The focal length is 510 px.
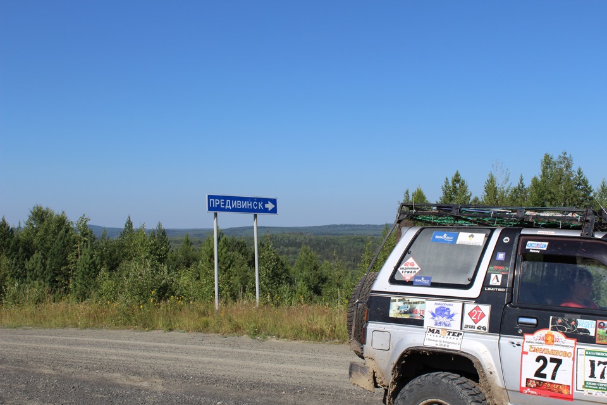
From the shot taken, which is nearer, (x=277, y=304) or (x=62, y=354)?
(x=62, y=354)

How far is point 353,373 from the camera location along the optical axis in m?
4.94

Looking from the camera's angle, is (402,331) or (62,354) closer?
(402,331)

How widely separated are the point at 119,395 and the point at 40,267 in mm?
62609

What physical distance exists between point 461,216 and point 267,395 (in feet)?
10.7

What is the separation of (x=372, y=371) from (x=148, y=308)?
8918 mm

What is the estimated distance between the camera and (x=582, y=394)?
3.80 m

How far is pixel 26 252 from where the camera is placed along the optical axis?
70688 mm

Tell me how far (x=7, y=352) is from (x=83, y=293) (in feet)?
150

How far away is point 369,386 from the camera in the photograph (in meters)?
4.80

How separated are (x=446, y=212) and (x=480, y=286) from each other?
1.11 meters

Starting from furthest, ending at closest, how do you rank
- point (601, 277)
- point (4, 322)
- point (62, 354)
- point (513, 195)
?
point (513, 195) > point (4, 322) > point (62, 354) > point (601, 277)

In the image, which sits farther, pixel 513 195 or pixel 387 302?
pixel 513 195

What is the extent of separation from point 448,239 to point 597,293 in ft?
4.11

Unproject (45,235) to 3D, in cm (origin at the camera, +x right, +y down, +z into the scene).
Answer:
(-3822, 491, 7588)

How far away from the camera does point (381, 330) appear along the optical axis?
467 cm

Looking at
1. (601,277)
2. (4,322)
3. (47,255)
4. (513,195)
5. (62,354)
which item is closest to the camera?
(601,277)

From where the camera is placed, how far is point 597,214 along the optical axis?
4.64 meters

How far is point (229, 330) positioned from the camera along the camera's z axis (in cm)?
1092

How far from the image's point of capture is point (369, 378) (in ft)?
15.6

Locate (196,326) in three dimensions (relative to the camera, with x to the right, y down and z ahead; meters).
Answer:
(-2.37, 2.74, 11.38)

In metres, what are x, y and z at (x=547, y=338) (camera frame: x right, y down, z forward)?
(1.89, 1.06, 3.97)

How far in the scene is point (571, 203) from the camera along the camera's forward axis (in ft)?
58.2
